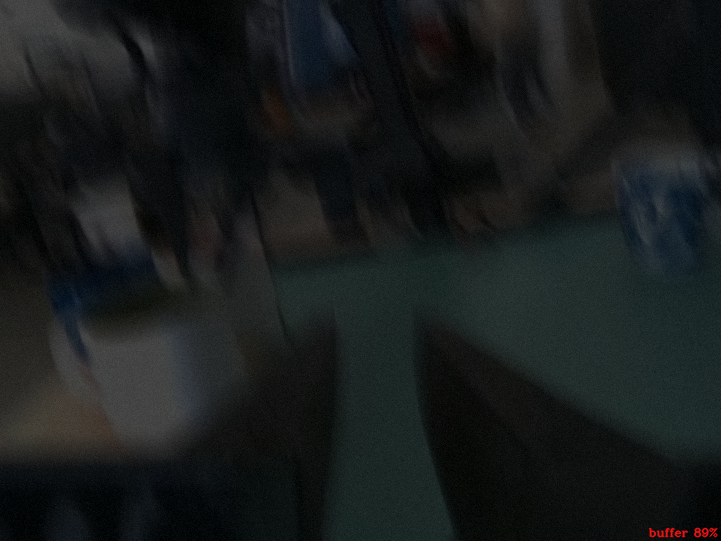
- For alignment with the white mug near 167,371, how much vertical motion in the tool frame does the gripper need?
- 5.4 inches down
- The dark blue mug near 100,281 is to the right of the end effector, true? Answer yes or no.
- No
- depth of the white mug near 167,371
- 13.5 inches
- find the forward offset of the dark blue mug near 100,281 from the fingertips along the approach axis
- 13.5 inches
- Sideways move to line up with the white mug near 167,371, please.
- 4.5 inches to the left
